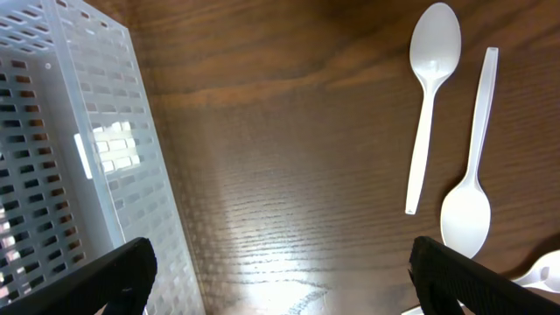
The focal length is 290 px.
Before grasping the white utensil at [465, 206], should you move the gripper right?

yes

What left/right and up/down correction puts the spoon at [436, 35] dead ahead of the jaws? Use inches. A rough figure will do. Tell me briefly.

That's 5 inches right and 3 inches up.

How far does the camera sit from the spoon at [436, 35]? Use inches. A rough figure will do. Tell me briefly.

9 inches or so.

The perforated bin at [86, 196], left or right of the fingertips, and how much? Use inches. A rough figure will do. Tell me briefly.

That's 8 inches left.

How far does the hand need to go straight ahead to be even with the white utensil at [465, 206]? Use inches. A rough figure will do. Tell me briefly.

About 5 inches, forward only.

